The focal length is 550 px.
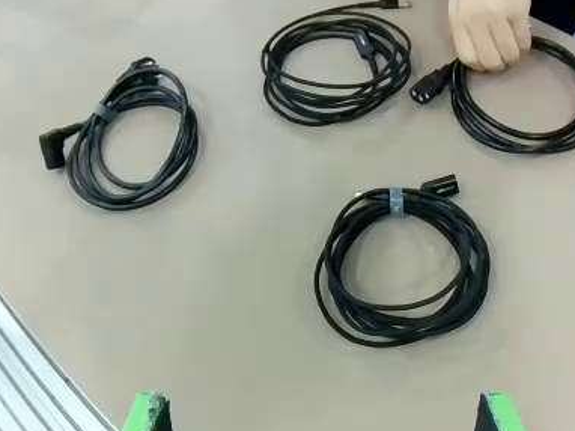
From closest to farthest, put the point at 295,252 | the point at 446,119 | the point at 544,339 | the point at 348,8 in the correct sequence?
the point at 544,339, the point at 295,252, the point at 446,119, the point at 348,8

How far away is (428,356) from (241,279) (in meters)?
0.171

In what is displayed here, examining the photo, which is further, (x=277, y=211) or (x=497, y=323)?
(x=277, y=211)

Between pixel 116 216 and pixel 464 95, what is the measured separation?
0.361 m

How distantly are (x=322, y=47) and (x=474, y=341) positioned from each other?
354 mm

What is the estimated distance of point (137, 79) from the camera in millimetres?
591

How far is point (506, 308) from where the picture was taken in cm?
40.8

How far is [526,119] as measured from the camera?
488 mm

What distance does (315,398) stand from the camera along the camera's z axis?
1.331 ft

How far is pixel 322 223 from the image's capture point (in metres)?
0.478

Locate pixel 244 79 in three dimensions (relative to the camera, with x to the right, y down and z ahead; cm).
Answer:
(-4.7, -14.9, 58.2)

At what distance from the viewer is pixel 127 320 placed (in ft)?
1.550

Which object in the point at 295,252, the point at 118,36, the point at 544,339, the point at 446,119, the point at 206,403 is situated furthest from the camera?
the point at 118,36

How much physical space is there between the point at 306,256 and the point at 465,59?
0.823 ft

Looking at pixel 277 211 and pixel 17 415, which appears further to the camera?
pixel 17 415

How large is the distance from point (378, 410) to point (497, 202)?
0.679 feet

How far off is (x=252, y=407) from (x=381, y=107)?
308mm

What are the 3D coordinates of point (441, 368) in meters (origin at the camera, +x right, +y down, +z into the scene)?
(0.119, 0.117, 0.396)

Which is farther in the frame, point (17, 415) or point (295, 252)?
point (17, 415)

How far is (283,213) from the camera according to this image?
491 millimetres

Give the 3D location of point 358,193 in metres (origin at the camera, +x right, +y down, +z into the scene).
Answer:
(0.064, -0.020, 0.485)

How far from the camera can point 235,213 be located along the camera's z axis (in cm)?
50.2

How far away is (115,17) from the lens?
697 mm
